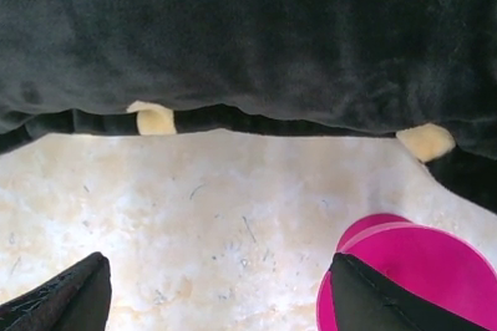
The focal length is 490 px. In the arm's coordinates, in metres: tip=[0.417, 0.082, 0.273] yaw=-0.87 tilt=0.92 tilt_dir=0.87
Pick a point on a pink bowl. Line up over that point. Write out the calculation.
Pink bowl: pixel (430, 263)
Where the gripper would land: (296, 230)
Offset right in the image ~ 0.074 m
Offset up in the image ~ -0.008 m
Image right, in the arm's axes = (cos(yaw), sin(yaw)) = (cos(-0.87), sin(-0.87)) = (0.645, -0.764)
Image up, in the arm's axes = (-sin(yaw), cos(yaw)) = (0.764, 0.645)
Move = offset right * image right + offset up * image up = 0.074 * (0.645, -0.764) + (-0.008) * (0.764, 0.645) = (0.042, -0.062) m
Target = tip + move = (0.417, 0.082) + (0.042, -0.062) = (0.459, 0.020) m
Distance to move = sqrt(0.042**2 + (-0.062)**2) = 0.075 m
Already lined up (within 0.02 m)? 0.075 >= 0.02, so no
